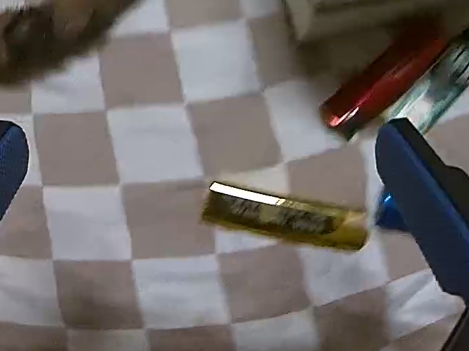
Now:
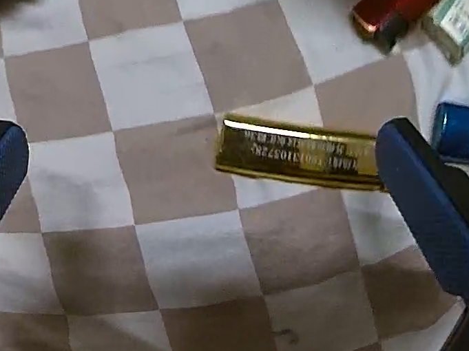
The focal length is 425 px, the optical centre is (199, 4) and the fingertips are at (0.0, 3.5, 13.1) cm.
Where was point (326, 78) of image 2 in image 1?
[294, 158]
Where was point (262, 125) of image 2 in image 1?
[241, 189]
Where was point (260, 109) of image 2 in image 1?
[241, 178]
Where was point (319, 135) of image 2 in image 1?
[285, 200]
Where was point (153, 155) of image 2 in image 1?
[152, 206]
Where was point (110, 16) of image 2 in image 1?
[125, 91]
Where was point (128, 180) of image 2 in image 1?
[129, 224]
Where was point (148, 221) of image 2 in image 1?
[143, 258]
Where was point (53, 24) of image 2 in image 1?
[77, 91]
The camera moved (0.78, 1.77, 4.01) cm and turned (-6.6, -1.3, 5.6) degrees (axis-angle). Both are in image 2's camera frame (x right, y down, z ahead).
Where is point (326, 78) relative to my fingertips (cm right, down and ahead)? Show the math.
Match in image 1: (294, 158)
Lens distortion: too large to triangulate
Depth by eye ~ 15.3 cm
Right of the camera ~ 4.7 cm
Down from the camera ~ 2.8 cm
From the fingertips = (right, down, depth) - fingertips = (4.7, 2.8, 15.3) - (0.0, 3.5, 13.1) = (4.7, -0.7, 2.2) cm
If I closed now, would that point be between the fingertips? no
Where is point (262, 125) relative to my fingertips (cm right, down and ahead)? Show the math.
Match in image 1: (241, 189)
Lens distortion: too large to triangulate
Depth by eye ~ 14.5 cm
Right of the camera ~ 2.2 cm
Down from the camera ~ 4.3 cm
From the fingertips = (right, down, depth) - fingertips = (2.2, 4.3, 14.5) - (0.0, 3.5, 13.1) = (2.2, 0.8, 1.4) cm
If I closed now, would that point be between the fingertips? maybe
